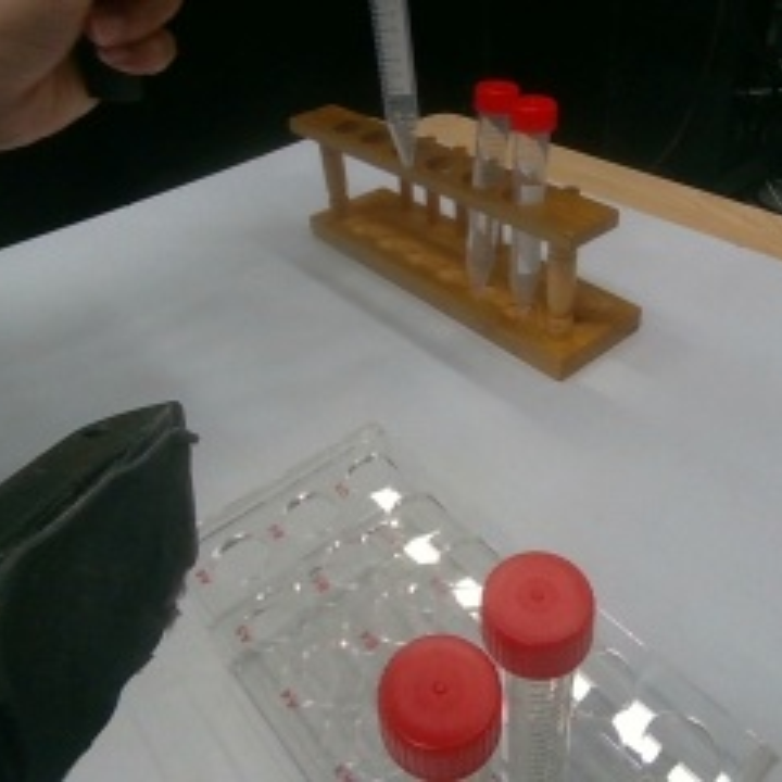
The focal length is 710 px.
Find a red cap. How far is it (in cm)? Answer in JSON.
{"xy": [438, 682], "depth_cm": 11.6}
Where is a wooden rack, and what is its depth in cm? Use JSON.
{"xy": [392, 229], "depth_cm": 48.1}
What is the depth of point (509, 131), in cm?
35.1
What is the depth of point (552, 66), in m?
1.702
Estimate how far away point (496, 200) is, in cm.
35.0
